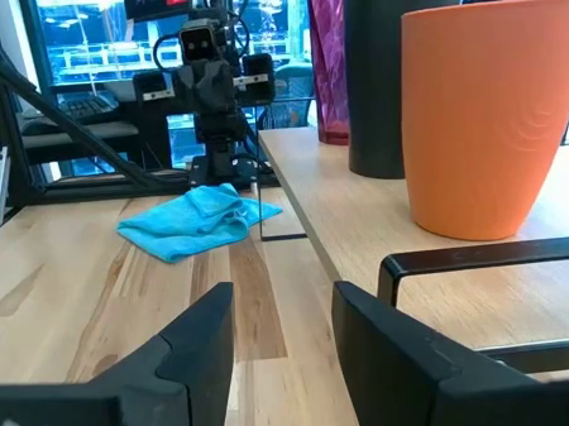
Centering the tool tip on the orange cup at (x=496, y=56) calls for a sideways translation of 8 cm to the right.
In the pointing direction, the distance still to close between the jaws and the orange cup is 8 cm.
